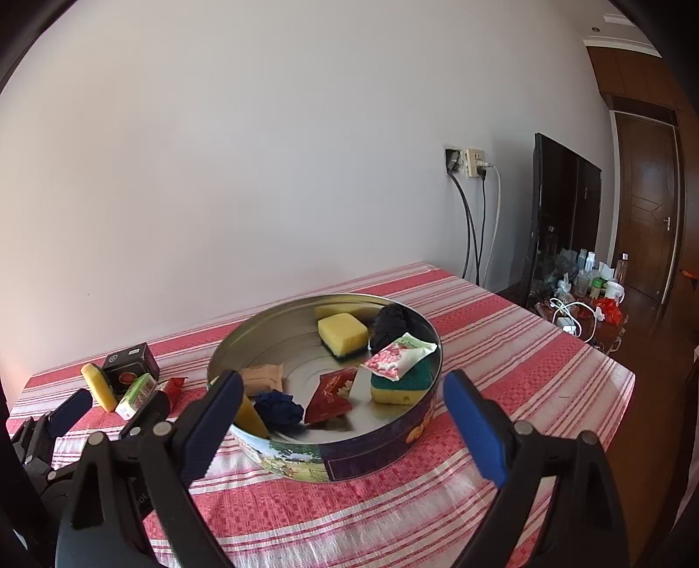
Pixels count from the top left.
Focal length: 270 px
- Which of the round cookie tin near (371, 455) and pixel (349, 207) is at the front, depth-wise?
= round cookie tin near (371, 455)
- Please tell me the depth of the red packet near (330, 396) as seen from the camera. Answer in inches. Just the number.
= 10.4
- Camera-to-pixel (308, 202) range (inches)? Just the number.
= 20.3
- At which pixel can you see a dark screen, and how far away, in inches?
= (564, 210), 25.4in
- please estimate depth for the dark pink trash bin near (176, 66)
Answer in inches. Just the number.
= not in view
